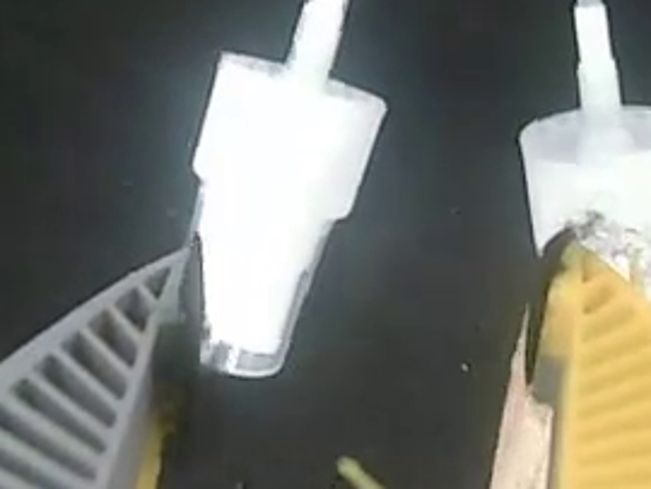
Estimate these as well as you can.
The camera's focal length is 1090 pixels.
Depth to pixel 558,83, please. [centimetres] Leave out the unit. 17.0
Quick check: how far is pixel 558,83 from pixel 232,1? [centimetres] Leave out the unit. 5.3
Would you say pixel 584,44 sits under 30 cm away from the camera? yes
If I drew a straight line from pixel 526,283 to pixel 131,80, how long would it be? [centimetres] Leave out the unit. 7.0
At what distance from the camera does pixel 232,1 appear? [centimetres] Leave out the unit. 16.9
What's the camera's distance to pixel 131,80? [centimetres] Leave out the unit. 17.1
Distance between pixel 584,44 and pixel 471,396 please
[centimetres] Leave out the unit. 5.8
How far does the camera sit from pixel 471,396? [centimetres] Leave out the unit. 17.6
